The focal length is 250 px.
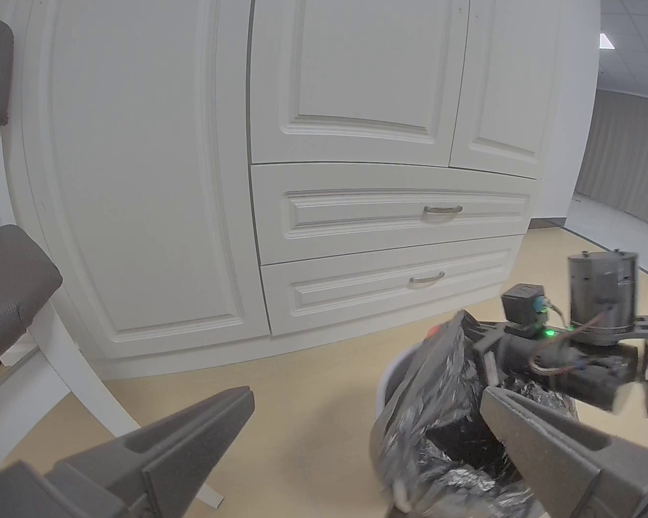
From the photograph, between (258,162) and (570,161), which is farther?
(570,161)

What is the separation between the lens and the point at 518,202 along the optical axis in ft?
1.913

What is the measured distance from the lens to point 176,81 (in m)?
0.301

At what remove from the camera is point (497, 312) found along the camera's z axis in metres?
0.707

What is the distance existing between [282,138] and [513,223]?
2.201 feet

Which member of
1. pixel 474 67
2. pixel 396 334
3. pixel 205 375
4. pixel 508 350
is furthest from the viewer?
pixel 396 334

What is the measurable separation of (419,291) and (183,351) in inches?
23.50

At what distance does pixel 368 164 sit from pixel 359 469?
0.550 metres

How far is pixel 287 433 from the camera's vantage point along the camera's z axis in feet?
1.398

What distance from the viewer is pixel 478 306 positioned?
74.4 centimetres

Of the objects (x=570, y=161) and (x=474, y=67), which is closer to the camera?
(x=474, y=67)

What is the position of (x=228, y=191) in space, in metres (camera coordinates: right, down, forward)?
(-0.157, -0.110, 0.398)

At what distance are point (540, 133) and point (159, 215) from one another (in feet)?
2.984

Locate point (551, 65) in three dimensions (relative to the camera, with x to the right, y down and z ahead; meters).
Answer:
(0.579, -0.540, 0.400)

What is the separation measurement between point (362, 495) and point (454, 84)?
30.61 inches

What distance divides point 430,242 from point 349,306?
0.247m

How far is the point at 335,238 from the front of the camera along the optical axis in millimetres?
490

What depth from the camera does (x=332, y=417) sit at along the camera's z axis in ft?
1.496

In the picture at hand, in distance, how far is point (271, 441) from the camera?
41.4cm

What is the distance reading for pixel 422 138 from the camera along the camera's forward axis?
17.30 inches

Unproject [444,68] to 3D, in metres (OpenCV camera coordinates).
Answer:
(0.214, -0.371, 0.377)

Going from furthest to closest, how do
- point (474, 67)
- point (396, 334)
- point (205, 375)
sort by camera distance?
point (396, 334), point (205, 375), point (474, 67)

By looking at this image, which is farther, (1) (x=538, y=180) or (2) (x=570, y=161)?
(2) (x=570, y=161)
